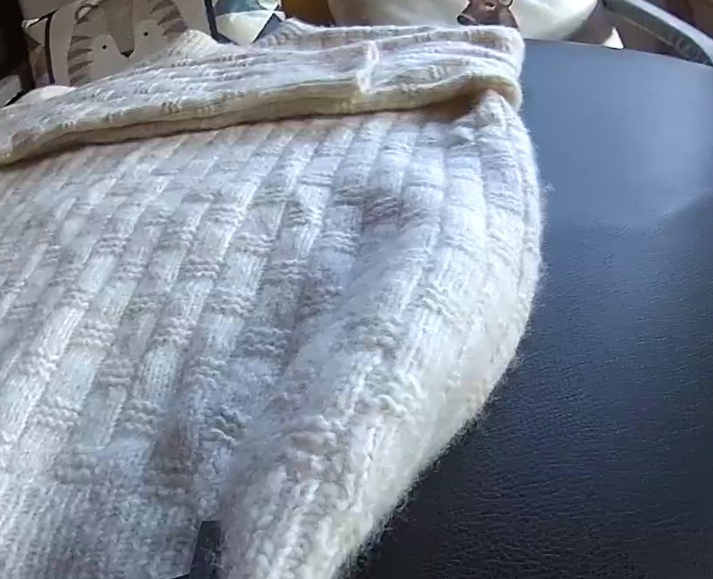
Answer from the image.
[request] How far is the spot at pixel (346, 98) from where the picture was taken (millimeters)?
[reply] 298mm
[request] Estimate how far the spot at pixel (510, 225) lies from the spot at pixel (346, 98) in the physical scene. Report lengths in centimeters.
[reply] 14.7cm
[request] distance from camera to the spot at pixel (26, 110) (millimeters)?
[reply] 370mm
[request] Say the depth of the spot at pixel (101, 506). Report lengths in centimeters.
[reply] 12.0cm
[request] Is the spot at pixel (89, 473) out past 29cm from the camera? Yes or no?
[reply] No
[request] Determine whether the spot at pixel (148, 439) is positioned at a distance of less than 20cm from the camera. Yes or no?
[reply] Yes
